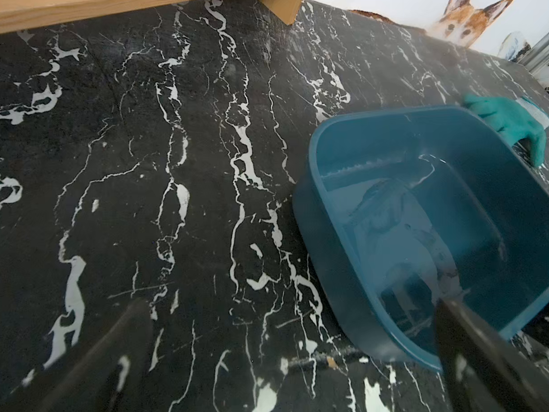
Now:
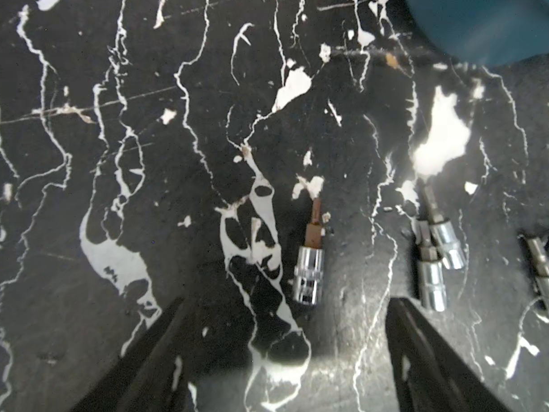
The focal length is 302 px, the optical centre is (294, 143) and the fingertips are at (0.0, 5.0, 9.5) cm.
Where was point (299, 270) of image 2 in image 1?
out of view
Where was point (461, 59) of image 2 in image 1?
[375, 356]
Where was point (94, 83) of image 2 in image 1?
out of view
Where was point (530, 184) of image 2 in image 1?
out of view
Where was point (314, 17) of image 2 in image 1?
[273, 335]
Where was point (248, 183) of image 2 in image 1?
out of view
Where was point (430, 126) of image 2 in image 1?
out of view
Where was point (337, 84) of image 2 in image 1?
[296, 394]
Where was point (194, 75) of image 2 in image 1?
out of view
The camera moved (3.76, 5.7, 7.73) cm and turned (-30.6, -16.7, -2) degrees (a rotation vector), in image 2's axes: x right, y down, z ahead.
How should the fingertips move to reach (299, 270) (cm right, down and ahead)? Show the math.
Match in image 1: out of view, so can't triangulate
Depth by eye ≈ 12.1 cm
Right of the camera ≈ 0.2 cm
Down from the camera ≈ 4.8 cm
From the fingertips = (right, down, depth) − fingertips = (0.2, 4.8, 12.1) − (0.0, 5.0, 9.5) = (0.2, -0.2, 2.6) cm
Between the fingers? no
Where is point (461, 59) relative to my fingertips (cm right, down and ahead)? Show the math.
Match in image 1: (375, 356)
Lens distortion: small, but non-square pixels can throw off triangulation
Depth by eye ≈ 13.6 cm
Right of the camera ≈ 7.5 cm
Down from the camera ≈ -3.6 cm
From the fingertips = (right, down, depth) − fingertips = (7.5, -3.6, 13.6) − (0.0, 5.0, 9.5) = (7.5, -8.6, 4.1) cm
Between the fingers? no
